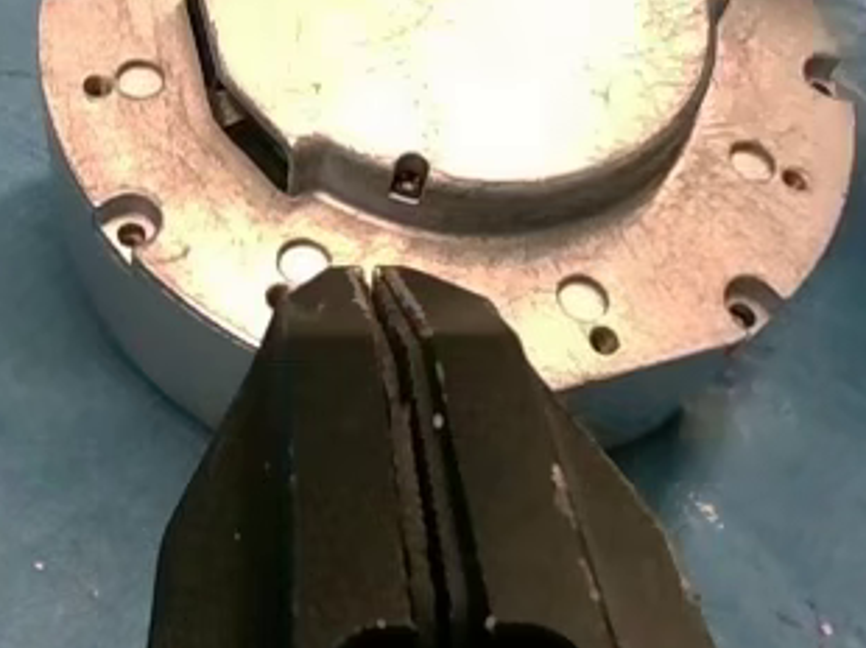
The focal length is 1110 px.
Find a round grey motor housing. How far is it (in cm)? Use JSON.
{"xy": [219, 314], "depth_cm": 10.7}
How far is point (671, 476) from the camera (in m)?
0.136
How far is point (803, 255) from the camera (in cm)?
11.9
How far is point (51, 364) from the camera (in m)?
0.131
